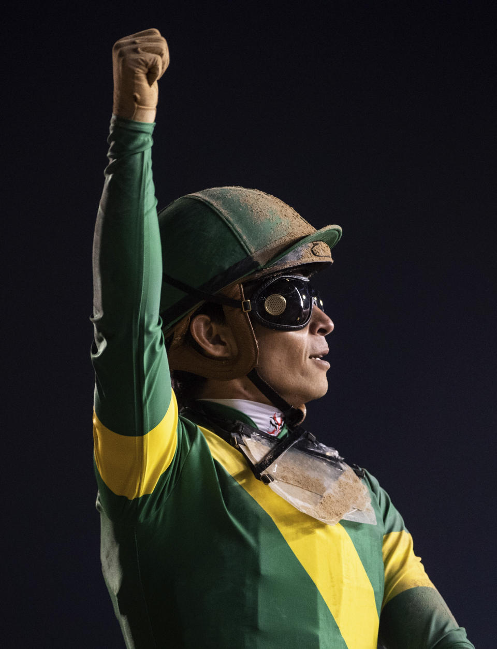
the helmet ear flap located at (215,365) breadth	0.4 feet
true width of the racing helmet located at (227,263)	0.7 feet
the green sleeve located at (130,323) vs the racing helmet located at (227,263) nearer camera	the green sleeve
